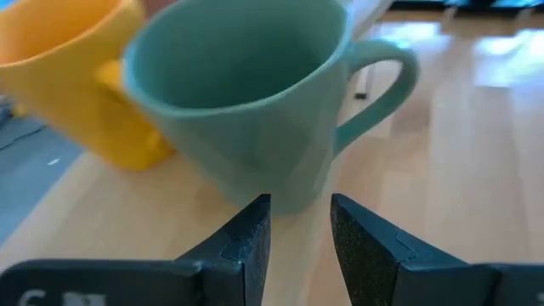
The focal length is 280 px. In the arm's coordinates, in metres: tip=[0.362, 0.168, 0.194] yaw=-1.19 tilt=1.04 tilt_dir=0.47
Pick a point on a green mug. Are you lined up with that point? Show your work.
Green mug: pixel (246, 133)
Where the gripper would land if it went straight down: (308, 250)
Error right in the picture ~ -0.013 m
Error up in the picture ~ 0.008 m
Picture right, in the arm's axes = (cos(yaw), sin(yaw)) = (cos(-1.19), sin(-1.19)) = (0.372, -0.928)
Picture up, in the arm's axes = (-sin(yaw), cos(yaw)) = (0.928, 0.372)
Move = error right * picture right + error up * picture up = -0.013 * (0.372, -0.928) + 0.008 * (0.928, 0.372) = (0.003, 0.015) m
Target = tip + move = (0.362, 0.168) + (0.003, 0.015) = (0.365, 0.183) m
Distance to move = sqrt(0.003**2 + 0.015**2) = 0.015 m
Lined up (within 0.02 m)? 0.015 < 0.02, so yes
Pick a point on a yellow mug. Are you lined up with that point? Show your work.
Yellow mug: pixel (38, 43)
Where the gripper would land if it went straight down: (308, 250)
Error right in the picture ~ -0.145 m
Error up in the picture ~ 0.099 m
Picture right, in the arm's axes = (cos(yaw), sin(yaw)) = (cos(-1.19), sin(-1.19)) = (0.372, -0.928)
Picture up, in the arm's axes = (-sin(yaw), cos(yaw)) = (0.928, 0.372)
Move = error right * picture right + error up * picture up = -0.145 * (0.372, -0.928) + 0.099 * (0.928, 0.372) = (0.038, 0.171) m
Target = tip + move = (0.362, 0.168) + (0.038, 0.171) = (0.400, 0.339) m
Distance to move = sqrt(0.038**2 + 0.171**2) = 0.175 m
Lined up (within 0.02 m)? 0.175 >= 0.02, so no
